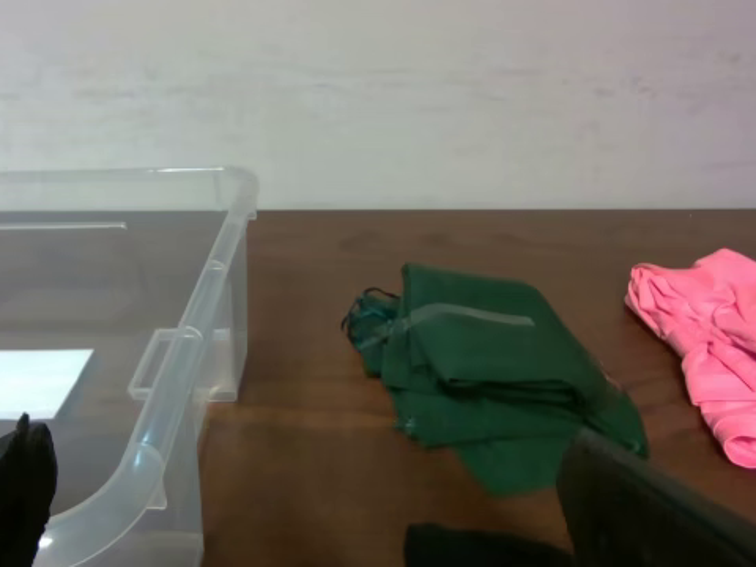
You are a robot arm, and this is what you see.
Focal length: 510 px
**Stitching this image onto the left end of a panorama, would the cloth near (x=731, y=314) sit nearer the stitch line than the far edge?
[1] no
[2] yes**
[2] yes

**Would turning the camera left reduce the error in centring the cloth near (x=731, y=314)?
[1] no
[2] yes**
[1] no

